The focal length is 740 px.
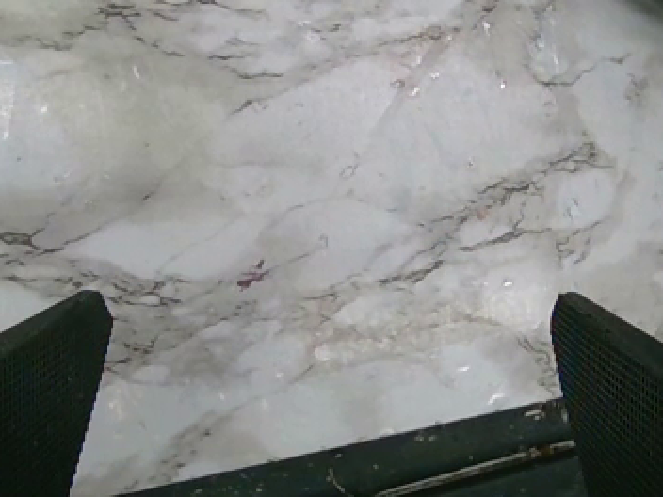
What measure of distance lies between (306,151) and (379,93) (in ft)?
0.14

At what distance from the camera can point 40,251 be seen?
0.27m

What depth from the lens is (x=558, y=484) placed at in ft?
1.15

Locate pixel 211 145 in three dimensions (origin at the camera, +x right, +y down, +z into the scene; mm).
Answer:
(-47, -40, 291)

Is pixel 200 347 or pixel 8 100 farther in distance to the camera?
pixel 200 347

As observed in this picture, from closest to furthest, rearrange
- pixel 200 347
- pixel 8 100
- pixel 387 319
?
pixel 8 100 → pixel 200 347 → pixel 387 319

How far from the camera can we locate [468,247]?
32.7 centimetres

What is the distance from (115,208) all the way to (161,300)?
0.04 meters

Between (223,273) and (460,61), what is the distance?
0.14m

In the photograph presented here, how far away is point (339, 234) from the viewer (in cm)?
30.9

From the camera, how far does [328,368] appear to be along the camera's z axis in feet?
1.02

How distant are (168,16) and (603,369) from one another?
0.22m

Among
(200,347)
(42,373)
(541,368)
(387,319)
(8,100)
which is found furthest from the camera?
(541,368)

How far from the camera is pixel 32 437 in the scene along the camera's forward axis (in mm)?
119

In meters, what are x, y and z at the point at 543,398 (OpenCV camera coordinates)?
(0.099, 0.070, 0.344)

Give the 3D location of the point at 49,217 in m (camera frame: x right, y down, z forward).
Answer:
(-0.103, -0.012, 0.274)

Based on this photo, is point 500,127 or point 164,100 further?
point 500,127

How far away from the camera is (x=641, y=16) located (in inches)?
13.81

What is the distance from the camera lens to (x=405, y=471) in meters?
0.33

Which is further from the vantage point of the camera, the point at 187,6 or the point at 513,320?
the point at 513,320

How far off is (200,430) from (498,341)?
13.6 centimetres

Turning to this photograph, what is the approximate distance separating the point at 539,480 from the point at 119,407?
0.20 metres

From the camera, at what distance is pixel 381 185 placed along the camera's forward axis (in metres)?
0.31
